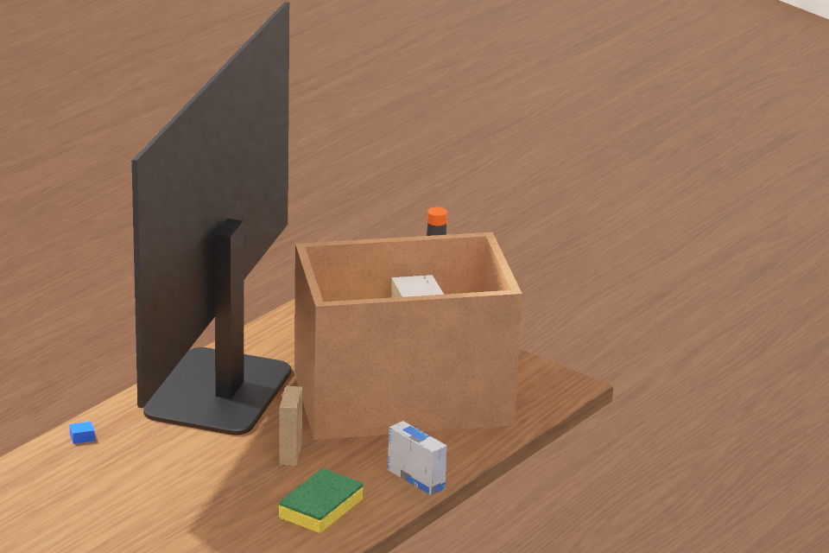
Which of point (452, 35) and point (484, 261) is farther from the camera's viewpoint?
point (452, 35)

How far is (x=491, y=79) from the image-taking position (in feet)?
22.152

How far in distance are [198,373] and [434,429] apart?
38.2 centimetres

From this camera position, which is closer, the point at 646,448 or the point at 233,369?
the point at 233,369

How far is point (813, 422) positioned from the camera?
5215 mm

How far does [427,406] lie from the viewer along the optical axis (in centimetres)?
372.1

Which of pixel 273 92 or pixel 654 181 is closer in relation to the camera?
pixel 273 92

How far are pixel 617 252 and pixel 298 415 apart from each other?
234.5cm

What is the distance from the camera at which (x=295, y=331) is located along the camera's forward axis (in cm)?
383.8

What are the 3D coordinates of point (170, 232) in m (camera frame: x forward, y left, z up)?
(3.494, 0.335, 0.061)

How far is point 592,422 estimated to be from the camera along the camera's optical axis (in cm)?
518.9

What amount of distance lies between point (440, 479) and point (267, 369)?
0.411 m

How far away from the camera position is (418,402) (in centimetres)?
371.5

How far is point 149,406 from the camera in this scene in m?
3.763

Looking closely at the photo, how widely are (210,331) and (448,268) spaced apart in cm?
172.1

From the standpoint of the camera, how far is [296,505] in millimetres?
3502

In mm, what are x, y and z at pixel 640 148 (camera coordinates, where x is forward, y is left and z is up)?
(6392, -567, 322)
